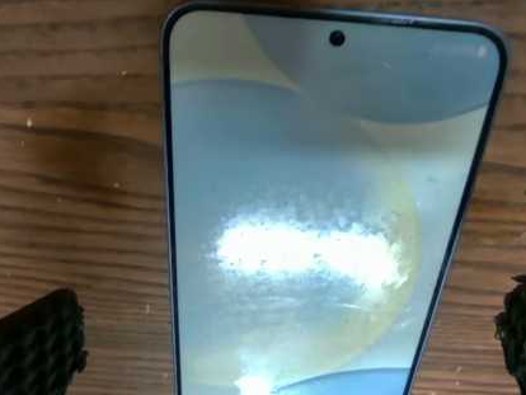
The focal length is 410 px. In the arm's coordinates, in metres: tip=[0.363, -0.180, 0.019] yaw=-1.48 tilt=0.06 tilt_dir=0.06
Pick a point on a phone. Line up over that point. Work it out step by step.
Phone: at (305, 192)
Spot straight below the gripper: (277, 264)
Error right in the picture ~ 0.007 m
Error up in the picture ~ 0.022 m
Picture right, in the arm's axes = (cos(yaw), sin(yaw)) = (cos(-1.48), sin(-1.48)) = (0.091, -0.996)
Picture up, in the arm's axes = (-sin(yaw), cos(yaw)) = (0.996, 0.091)
Move = error right * picture right + error up * picture up = 0.007 * (0.091, -0.996) + 0.022 * (0.996, 0.091) = (0.023, -0.005) m
Goal = tip + move = (0.363, -0.180) + (0.023, -0.005) = (0.386, -0.185) m
Length of the move = sqrt(0.023**2 + (-0.005)**2) = 0.024 m
Lined up already (within 0.02 m)? 0.024 >= 0.02, so no
